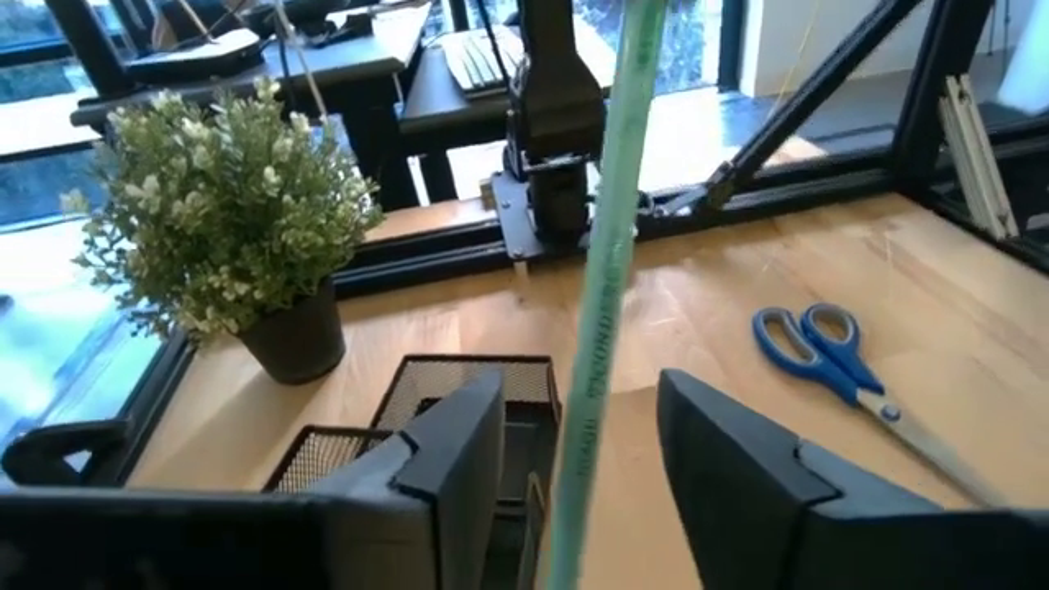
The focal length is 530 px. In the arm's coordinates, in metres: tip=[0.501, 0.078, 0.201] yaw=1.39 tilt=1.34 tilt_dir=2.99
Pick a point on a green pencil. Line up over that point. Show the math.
Green pencil: at (608, 246)
Spot straight below the gripper: (578, 393)
Error right in the image ≈ 0.009 m
Error up in the image ≈ 0.003 m
Image right, in the arm's axes = (cos(yaw), sin(yaw)) = (cos(1.39), sin(1.39)) = (0.180, 0.984)
Image up, in the arm's axes = (-sin(yaw), cos(yaw)) = (-0.984, 0.180)
Move = error right × image right + error up × image up = 0.009 × (0.180, 0.984) + 0.003 × (-0.984, 0.180) = (-0.001, 0.009) m
Target = tip + move = (0.501, 0.078) + (-0.001, 0.009) = (0.500, 0.087) m
Length of the move = √((-0.001)² + 0.009²) = 0.009 m
Lined up before moving (within 0.02 m)? 0.009 < 0.02, so yes
